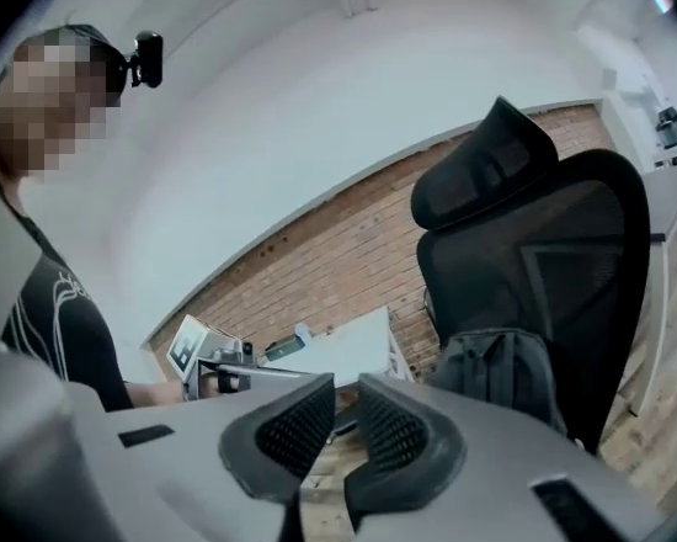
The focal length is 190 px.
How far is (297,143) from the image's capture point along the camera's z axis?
0.888 metres

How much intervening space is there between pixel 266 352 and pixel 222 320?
1.837 ft

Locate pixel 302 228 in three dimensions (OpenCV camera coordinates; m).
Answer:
(-0.211, -0.246, 1.063)

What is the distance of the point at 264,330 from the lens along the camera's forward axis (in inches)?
47.02

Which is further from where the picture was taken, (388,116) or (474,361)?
(388,116)

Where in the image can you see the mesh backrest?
(545, 243)

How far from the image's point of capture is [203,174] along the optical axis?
104.6 cm

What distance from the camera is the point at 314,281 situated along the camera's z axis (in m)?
1.074

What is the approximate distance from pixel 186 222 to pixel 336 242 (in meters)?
1.095

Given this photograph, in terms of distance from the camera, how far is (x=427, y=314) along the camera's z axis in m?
0.940

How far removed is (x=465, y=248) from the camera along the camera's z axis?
0.355 m

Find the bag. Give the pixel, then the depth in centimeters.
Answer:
(497, 377), 17.9 centimeters

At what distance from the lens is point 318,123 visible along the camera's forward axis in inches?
33.54

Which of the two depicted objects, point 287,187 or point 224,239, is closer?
point 287,187

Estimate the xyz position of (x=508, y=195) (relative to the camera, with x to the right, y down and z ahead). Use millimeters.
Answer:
(285, -132, 233)

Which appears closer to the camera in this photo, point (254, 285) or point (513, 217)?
point (513, 217)

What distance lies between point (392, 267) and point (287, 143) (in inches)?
34.94

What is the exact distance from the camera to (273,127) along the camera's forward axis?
2.974ft

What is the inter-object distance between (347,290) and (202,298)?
1185 mm
